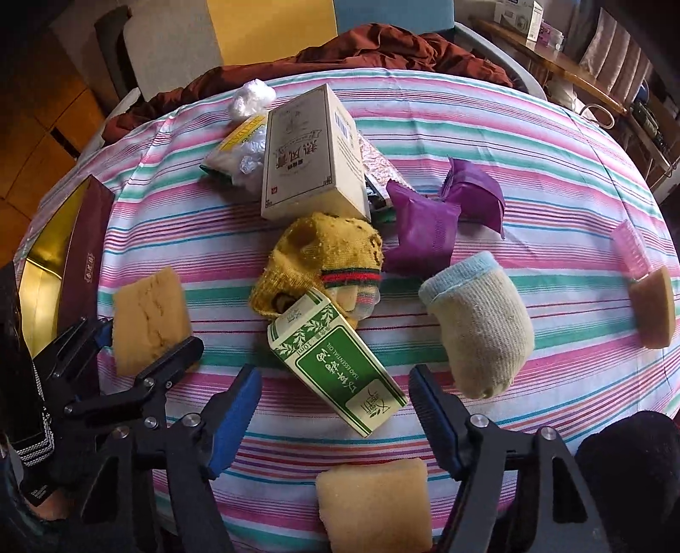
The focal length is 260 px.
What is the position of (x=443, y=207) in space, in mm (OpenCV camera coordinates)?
(69, -56, 148)

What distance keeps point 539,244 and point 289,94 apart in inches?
13.01

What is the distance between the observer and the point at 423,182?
197mm

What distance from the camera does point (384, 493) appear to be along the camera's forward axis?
9.8 centimetres

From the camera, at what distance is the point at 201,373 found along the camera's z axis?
0.534 ft

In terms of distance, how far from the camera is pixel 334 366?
0.11m

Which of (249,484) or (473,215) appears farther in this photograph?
(473,215)

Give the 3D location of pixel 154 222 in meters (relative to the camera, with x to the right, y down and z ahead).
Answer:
(-0.185, -0.077, 0.214)

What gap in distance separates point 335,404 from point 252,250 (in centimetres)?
13.1

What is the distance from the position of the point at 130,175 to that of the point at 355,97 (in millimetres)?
316

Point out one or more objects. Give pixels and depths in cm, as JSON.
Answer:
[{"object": "green-and-white box", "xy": [336, 366], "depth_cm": 10.9}, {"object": "grey box", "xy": [306, 158], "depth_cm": 13.5}, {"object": "striped tabletop", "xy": [510, 141], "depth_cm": 20.9}]

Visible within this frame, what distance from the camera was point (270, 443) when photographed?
0.14 meters

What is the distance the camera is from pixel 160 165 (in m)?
0.25

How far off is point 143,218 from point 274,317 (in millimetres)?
217

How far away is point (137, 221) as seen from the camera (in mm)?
221

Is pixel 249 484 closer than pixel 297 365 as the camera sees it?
No

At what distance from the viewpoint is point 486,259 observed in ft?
0.43

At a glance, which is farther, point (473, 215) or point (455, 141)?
point (455, 141)
